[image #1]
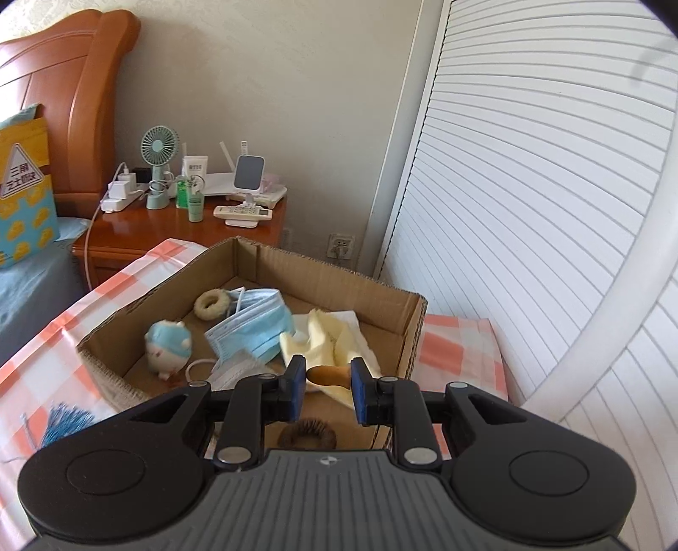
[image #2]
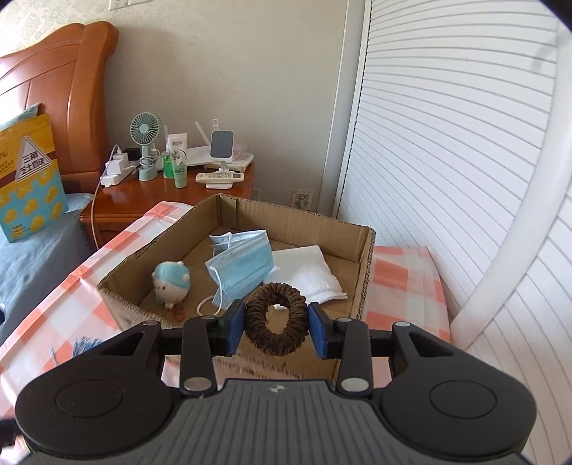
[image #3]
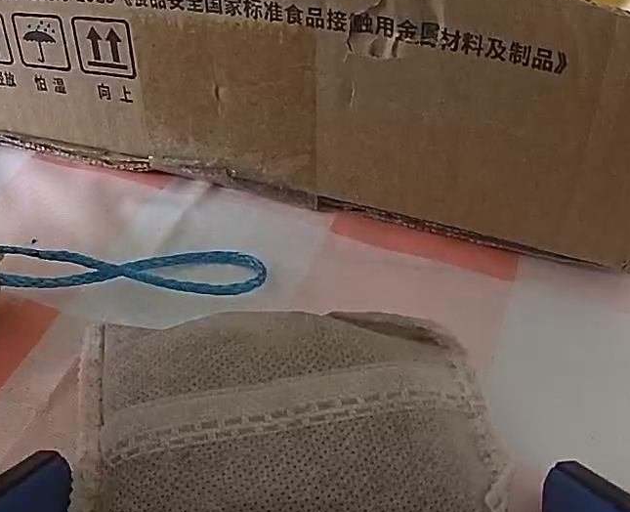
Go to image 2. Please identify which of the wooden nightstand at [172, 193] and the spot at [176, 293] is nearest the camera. I'd say the spot at [176, 293].
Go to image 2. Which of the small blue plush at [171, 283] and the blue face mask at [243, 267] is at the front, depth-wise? The nearer one is the small blue plush.
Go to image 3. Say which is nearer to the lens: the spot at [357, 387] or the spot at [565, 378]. The spot at [357, 387] is closest.
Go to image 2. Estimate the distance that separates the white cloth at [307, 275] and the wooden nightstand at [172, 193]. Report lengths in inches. I'd say 19.5 inches.
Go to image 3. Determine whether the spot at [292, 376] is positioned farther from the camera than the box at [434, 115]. nope
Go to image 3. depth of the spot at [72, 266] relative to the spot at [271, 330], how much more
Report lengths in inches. 1.8 inches, approximately.
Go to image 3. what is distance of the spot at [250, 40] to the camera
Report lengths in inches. Roughly 7.3 inches from the viewpoint.
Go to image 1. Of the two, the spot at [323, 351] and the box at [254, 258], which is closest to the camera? The spot at [323, 351], I think.
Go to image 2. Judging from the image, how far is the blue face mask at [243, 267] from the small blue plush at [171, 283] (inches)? About 3.5 inches apart.
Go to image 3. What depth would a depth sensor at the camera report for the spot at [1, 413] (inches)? 6.3 inches or so.
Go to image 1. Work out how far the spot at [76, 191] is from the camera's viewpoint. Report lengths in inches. Approximately 24.6 inches.
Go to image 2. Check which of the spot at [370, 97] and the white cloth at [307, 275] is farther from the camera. The spot at [370, 97] is farther.
